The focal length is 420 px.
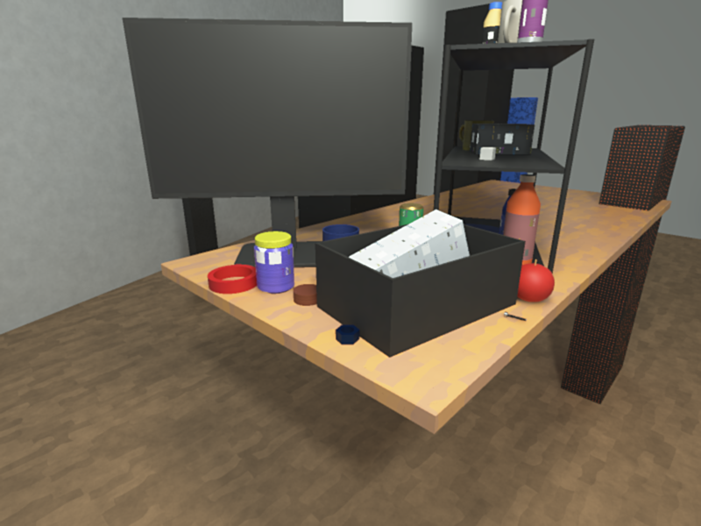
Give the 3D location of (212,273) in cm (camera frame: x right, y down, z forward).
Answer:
(-27.7, 2.0, 84.0)

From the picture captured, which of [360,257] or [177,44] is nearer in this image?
[360,257]

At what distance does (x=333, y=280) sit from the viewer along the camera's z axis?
0.683 m

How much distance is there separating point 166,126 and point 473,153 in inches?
28.60

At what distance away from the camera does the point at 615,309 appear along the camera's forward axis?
1603 millimetres

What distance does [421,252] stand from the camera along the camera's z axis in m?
0.694

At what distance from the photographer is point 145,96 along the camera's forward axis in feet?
2.822

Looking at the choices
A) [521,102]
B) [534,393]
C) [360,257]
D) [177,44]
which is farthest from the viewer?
[521,102]

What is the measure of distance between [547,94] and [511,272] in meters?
0.706

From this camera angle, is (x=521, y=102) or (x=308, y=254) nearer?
(x=308, y=254)

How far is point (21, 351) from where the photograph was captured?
83.32 inches

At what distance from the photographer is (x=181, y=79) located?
0.855 meters

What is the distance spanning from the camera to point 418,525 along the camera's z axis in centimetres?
123.4

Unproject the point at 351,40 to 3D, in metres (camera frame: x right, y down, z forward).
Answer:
(0.003, -0.456, 0.859)

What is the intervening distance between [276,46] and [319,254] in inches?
18.14

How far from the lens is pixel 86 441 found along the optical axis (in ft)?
5.076

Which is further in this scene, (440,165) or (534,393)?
(534,393)

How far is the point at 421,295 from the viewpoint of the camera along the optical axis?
0.600m

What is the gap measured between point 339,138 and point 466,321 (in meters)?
0.489

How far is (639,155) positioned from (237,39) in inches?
53.21

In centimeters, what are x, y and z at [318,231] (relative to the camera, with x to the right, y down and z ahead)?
(-9.3, -9.3, 121.6)

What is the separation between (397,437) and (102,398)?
1.246m

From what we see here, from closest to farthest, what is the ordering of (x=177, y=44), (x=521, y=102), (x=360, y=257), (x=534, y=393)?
(x=360, y=257) → (x=177, y=44) → (x=534, y=393) → (x=521, y=102)
